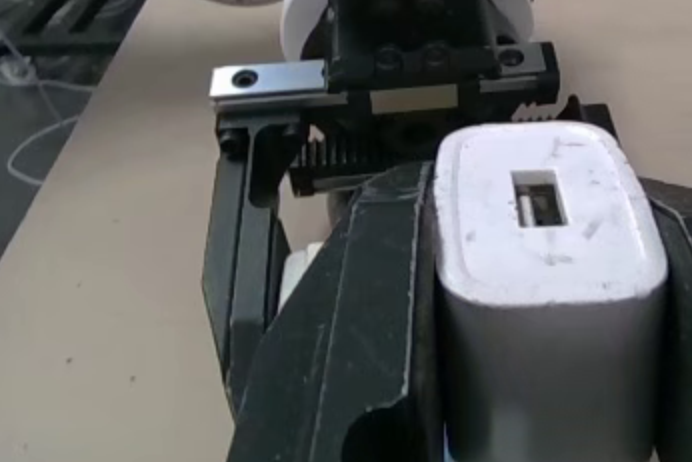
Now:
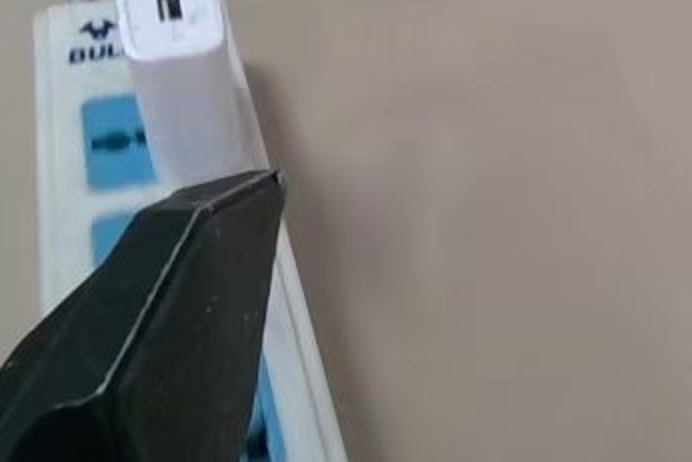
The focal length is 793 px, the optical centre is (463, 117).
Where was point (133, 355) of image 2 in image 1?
on the gripper
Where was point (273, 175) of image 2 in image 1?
on the gripper
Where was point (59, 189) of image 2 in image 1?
out of view
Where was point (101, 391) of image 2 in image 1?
on the gripper
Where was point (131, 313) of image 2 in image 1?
on the gripper
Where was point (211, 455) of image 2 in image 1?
on the gripper
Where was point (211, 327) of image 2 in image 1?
on the gripper
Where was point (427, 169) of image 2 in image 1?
out of view
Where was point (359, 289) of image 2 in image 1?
out of view
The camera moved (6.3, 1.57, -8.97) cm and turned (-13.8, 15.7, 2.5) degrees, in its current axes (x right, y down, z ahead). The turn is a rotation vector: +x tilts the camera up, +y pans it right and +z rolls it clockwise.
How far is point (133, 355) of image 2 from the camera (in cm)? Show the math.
Same point in image 1: it moves with the camera, so can't triangulate
Depth by eye ≈ 6.0 cm
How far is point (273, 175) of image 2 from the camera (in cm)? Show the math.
Same point in image 1: it moves with the camera, so can't triangulate
Depth by eye ≈ 10.1 cm
